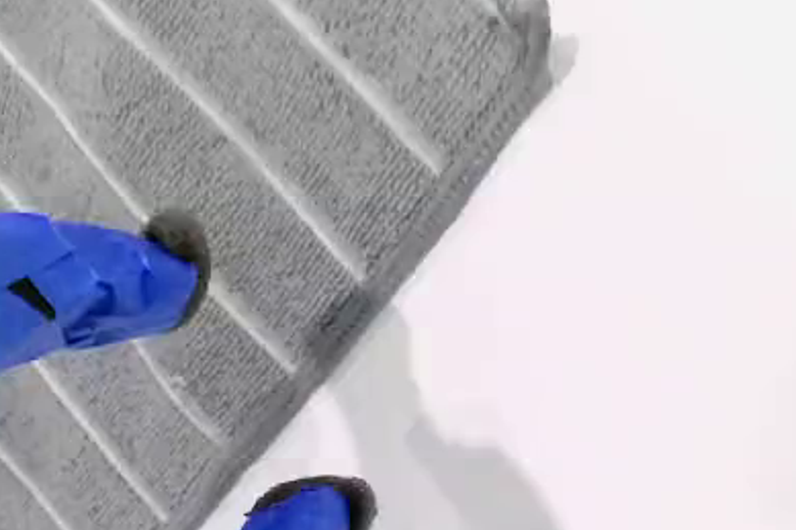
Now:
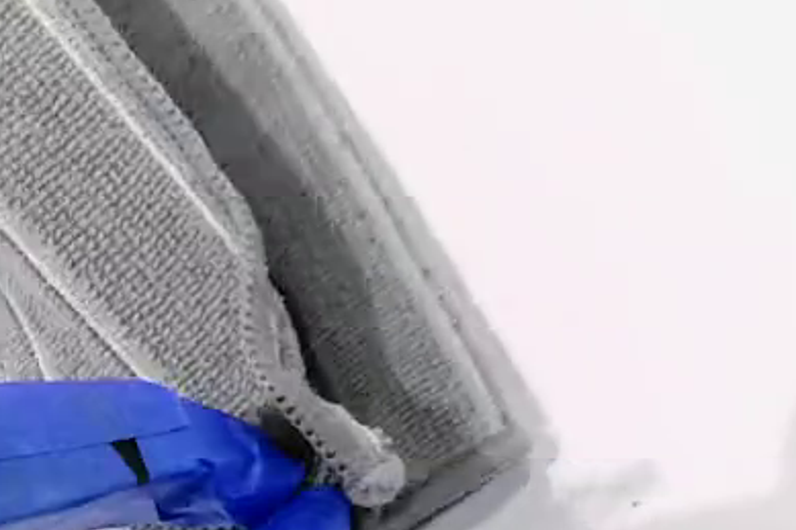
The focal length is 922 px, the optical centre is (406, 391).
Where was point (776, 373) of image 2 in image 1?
out of view
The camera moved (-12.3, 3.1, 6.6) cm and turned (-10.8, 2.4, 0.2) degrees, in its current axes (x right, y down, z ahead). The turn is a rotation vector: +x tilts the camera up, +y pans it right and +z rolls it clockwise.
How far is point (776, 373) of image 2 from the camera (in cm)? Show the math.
In image 1: out of view, so can't triangulate
Estimated depth: about 16.1 cm
